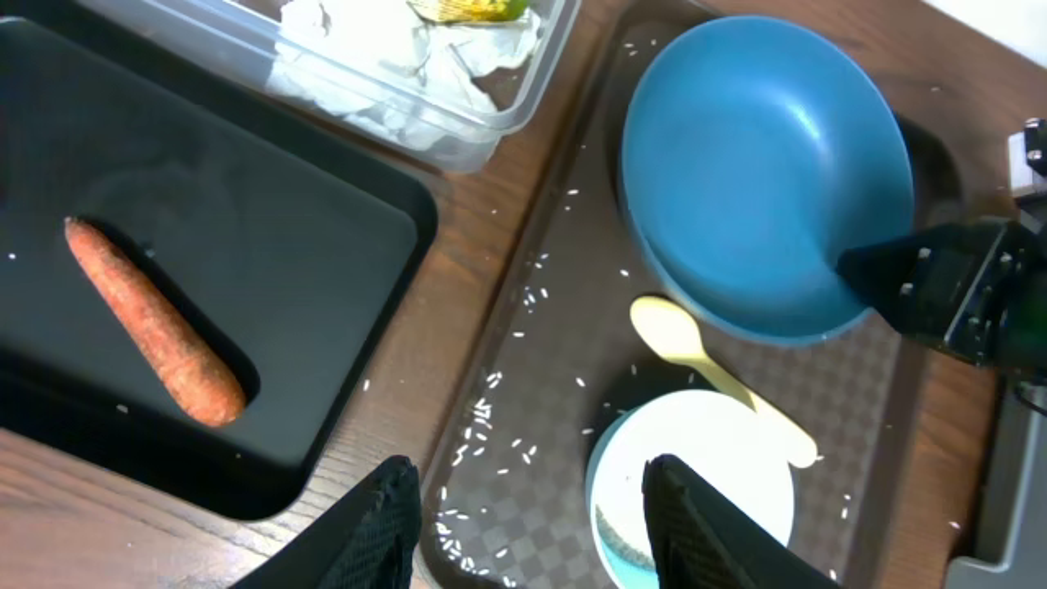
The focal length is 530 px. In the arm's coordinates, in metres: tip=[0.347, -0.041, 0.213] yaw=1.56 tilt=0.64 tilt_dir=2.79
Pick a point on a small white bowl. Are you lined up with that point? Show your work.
Small white bowl: pixel (692, 424)
Where the gripper would land if it went straight down: (431, 404)
Gap right in the picture ≈ 0.149 m
Gap up in the picture ≈ -0.010 m
Picture right, in the arm's axes = (cos(yaw), sin(yaw)) = (cos(1.56), sin(1.56)) = (0.011, 1.000)
Picture up, in the arm's axes = (-sin(yaw), cos(yaw)) = (-1.000, 0.011)
Move = gap right × picture right + gap up × picture up = 0.149 × (0.011, 1.000) + (-0.010) × (-1.000, 0.011) = (0.012, 0.149) m
New position = tip + move = (0.347, -0.041) + (0.012, 0.149) = (0.359, 0.108) m
Distance to move = √(0.012² + 0.149²) = 0.149 m
Lined up (within 0.02 m)? 0.149 ≥ 0.02, so no
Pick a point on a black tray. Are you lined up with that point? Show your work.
Black tray: pixel (274, 228)
Where the gripper would land if it went straight down: (431, 404)
Gap right in the picture ≈ -0.092 m
Gap up in the picture ≈ 0.097 m
Picture right, in the arm's axes = (cos(yaw), sin(yaw)) = (cos(1.56), sin(1.56)) = (0.011, 1.000)
Picture up, in the arm's axes = (-sin(yaw), cos(yaw)) = (-1.000, 0.011)
Move = gap right × picture right + gap up × picture up = -0.092 × (0.011, 1.000) + 0.097 × (-1.000, 0.011) = (-0.098, -0.091) m
New position = tip + move = (0.347, -0.041) + (-0.098, -0.091) = (0.249, -0.132) m
Distance to move = √((-0.098)² + (-0.091)²) = 0.134 m
Lined up (within 0.02 m)? 0.134 ≥ 0.02, so no
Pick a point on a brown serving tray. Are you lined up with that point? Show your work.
Brown serving tray: pixel (841, 383)
Where the gripper would land if it went straight down: (431, 404)
Gap right in the picture ≈ 0.280 m
Gap up in the picture ≈ 0.014 m
Picture right, in the arm's axes = (cos(yaw), sin(yaw)) = (cos(1.56), sin(1.56)) = (0.011, 1.000)
Picture up, in the arm's axes = (-sin(yaw), cos(yaw)) = (-1.000, 0.011)
Move = gap right × picture right + gap up × picture up = 0.280 × (0.011, 1.000) + 0.014 × (-1.000, 0.011) = (-0.011, 0.280) m
New position = tip + move = (0.347, -0.041) + (-0.011, 0.280) = (0.336, 0.239) m
Distance to move = √((-0.011)² + 0.280²) = 0.280 m
Lined up (within 0.02 m)? 0.280 ≥ 0.02, so no
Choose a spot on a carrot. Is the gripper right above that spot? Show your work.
Carrot: pixel (198, 378)
Where the gripper would land if it went straight down: (431, 404)
Gap right in the picture ≈ -0.115 m
Gap up in the picture ≈ 0.014 m
Picture right, in the arm's axes = (cos(yaw), sin(yaw)) = (cos(1.56), sin(1.56)) = (0.011, 1.000)
Picture up, in the arm's axes = (-sin(yaw), cos(yaw)) = (-1.000, 0.011)
Move = gap right × picture right + gap up × picture up = -0.115 × (0.011, 1.000) + 0.014 × (-1.000, 0.011) = (-0.015, -0.115) m
New position = tip + move = (0.347, -0.041) + (-0.015, -0.115) = (0.332, -0.156) m
Distance to move = √((-0.015)² + (-0.115)²) = 0.116 m
Lined up (within 0.02 m)? 0.116 ≥ 0.02, so no
